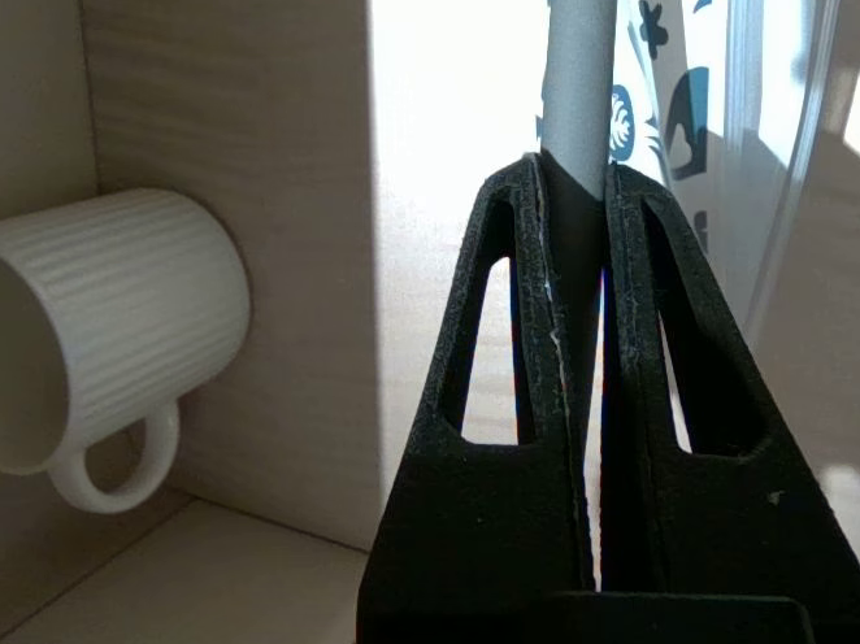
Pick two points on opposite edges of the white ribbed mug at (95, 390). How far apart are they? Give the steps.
Actual size ≈ 12.2 cm
Endpoints: (53, 210), (124, 509)
Size in pixels = √((124 − 53)² + (509 − 210)²) = 307 px
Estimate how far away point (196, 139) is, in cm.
35.7
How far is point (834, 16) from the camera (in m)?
0.248
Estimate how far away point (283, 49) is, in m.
0.329
